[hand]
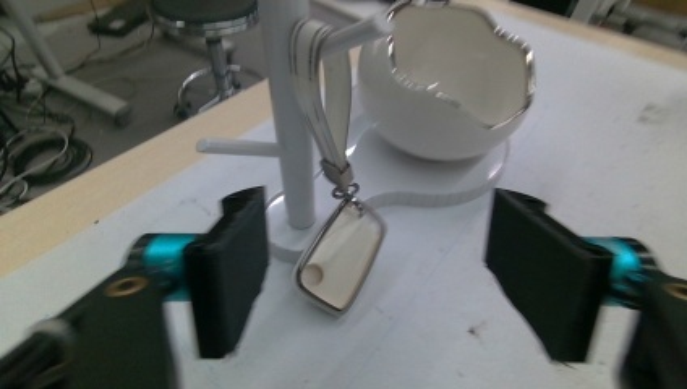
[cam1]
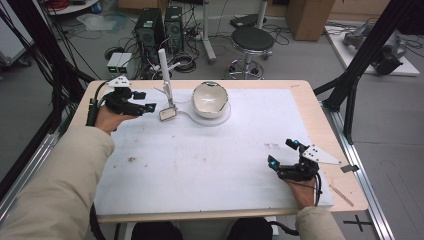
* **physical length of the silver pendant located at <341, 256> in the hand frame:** 6.6 centimetres
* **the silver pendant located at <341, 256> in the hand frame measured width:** 4.1 centimetres
